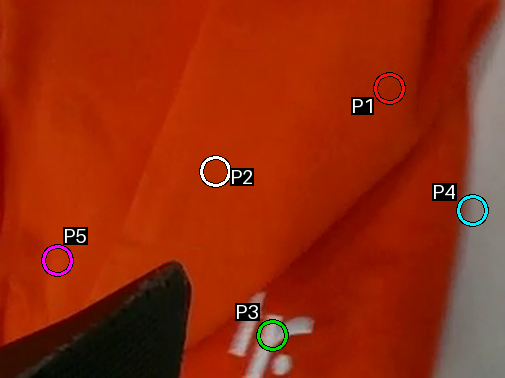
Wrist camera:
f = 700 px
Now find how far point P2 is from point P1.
2.7 in
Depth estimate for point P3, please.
10.2 in
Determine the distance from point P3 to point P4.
3.5 in
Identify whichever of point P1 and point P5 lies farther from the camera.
point P5
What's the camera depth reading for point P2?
10.5 in
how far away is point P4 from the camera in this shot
10.2 in
